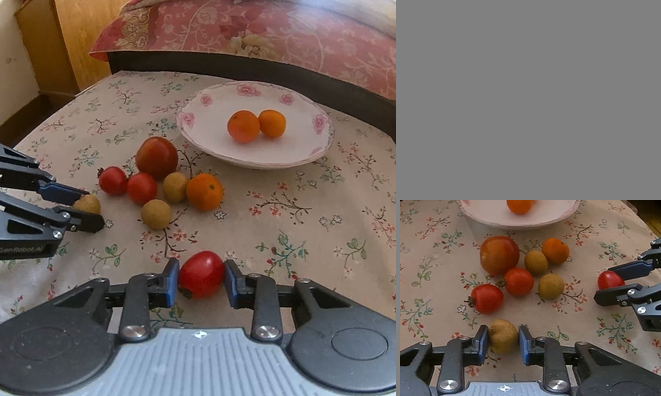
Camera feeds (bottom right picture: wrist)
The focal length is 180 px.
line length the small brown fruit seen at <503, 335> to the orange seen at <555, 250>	110 mm
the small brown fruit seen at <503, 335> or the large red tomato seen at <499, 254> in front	The small brown fruit
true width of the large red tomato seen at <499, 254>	42 mm
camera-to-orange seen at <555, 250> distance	194 mm
